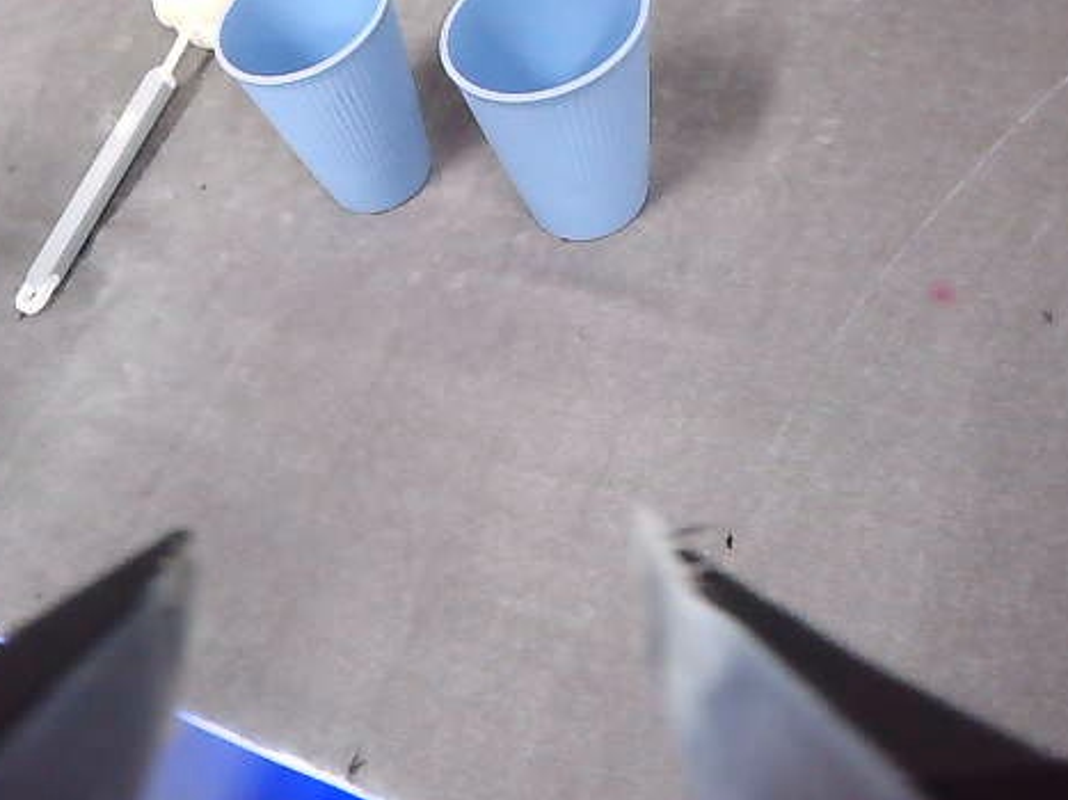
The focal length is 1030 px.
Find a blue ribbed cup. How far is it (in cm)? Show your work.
Location: (369, 113)
Edge pixels: (256, 103), (407, 64)
Apparent size = √((407 - 256)² + (103 - 64)²) = 156 px
Actual size ≈ 6.9 cm
Distance from the camera = focal length × actual size / apparent size = 1030 × 6.9 / 156 = 45.6 cm
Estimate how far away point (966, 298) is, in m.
0.404
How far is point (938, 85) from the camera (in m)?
0.456
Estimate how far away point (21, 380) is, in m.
0.542
